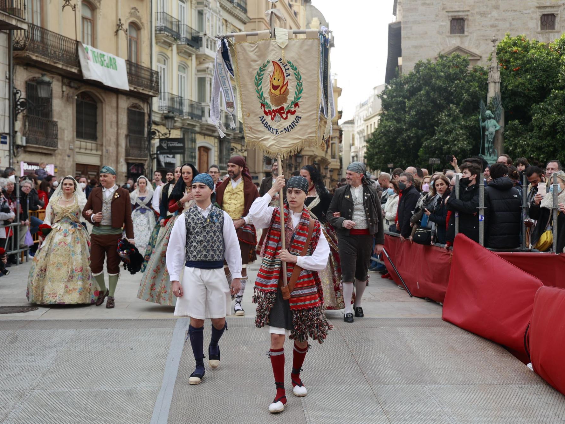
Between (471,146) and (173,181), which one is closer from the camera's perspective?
(173,181)

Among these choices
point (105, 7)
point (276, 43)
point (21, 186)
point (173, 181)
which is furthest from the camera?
point (105, 7)

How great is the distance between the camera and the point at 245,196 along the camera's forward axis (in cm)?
782

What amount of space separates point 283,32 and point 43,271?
469 cm

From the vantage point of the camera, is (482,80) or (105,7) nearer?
(105,7)

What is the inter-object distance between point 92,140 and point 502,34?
32375 millimetres

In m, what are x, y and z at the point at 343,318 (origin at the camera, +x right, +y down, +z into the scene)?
(0.75, 1.32, 7.54)

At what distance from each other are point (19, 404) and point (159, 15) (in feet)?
95.9

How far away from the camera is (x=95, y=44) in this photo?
84.6ft

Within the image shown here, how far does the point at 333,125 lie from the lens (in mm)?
77352

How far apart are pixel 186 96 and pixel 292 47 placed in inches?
1191

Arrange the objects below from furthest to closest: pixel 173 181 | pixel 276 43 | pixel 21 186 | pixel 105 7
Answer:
pixel 105 7 → pixel 21 186 → pixel 173 181 → pixel 276 43

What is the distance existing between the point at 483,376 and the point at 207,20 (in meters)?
33.6

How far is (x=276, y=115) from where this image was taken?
574cm

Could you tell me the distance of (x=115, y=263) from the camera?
8.05 metres

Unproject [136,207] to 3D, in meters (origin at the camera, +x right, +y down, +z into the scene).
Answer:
(-3.07, -0.09, 12.90)

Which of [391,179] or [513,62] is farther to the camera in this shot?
[513,62]

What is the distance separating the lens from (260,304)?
186 inches

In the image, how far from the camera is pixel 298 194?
4889mm

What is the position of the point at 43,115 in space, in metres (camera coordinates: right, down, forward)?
(-8.69, -3.50, 22.30)

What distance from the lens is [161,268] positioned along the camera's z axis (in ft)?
26.1

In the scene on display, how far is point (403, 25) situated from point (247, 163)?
15.4 meters

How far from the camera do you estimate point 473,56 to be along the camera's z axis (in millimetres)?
44149
